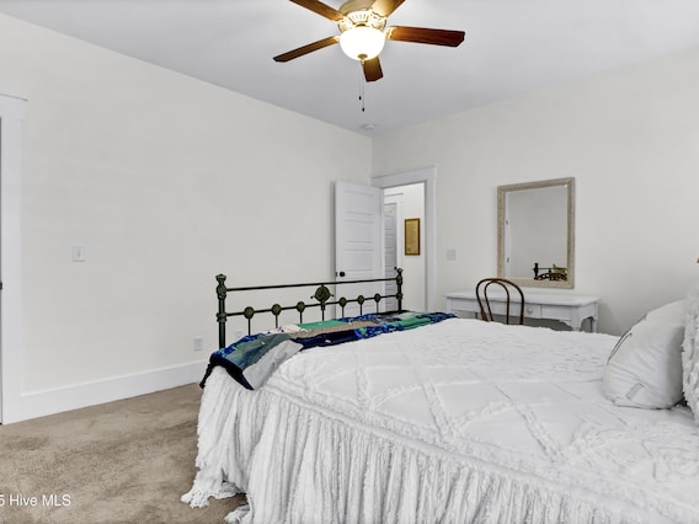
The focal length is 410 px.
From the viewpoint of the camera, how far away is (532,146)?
3.78 meters

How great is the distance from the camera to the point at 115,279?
10.2ft

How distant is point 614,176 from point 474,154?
1.29 meters

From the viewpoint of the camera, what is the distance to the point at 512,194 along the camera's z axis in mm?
3917

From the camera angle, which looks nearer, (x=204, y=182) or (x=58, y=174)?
(x=58, y=174)

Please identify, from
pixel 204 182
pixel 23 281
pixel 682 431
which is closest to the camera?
pixel 682 431

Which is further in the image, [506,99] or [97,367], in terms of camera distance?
[506,99]

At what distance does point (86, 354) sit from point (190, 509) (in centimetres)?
183

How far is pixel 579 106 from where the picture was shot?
3.49 m

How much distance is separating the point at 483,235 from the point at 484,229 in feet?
0.20

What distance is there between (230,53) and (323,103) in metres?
1.15

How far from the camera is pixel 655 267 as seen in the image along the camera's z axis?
10.3 feet

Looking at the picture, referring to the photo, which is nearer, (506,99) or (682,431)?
(682,431)

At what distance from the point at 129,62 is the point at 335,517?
11.3 ft

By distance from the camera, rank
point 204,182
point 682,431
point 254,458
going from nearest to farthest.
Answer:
1. point 682,431
2. point 254,458
3. point 204,182

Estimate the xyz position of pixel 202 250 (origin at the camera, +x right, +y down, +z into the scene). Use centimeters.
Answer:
(-128, -10, 361)

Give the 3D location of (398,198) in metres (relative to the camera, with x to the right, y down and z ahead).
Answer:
(0.78, -1.02, 6.63)

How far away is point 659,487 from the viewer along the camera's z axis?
0.73 m

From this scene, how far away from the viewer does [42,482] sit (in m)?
1.92

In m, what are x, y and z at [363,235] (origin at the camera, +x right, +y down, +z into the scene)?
(0.17, -0.32, 4.94)

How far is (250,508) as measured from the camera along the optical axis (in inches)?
59.4

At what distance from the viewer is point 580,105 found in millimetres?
3486

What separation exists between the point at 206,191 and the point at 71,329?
1481 millimetres
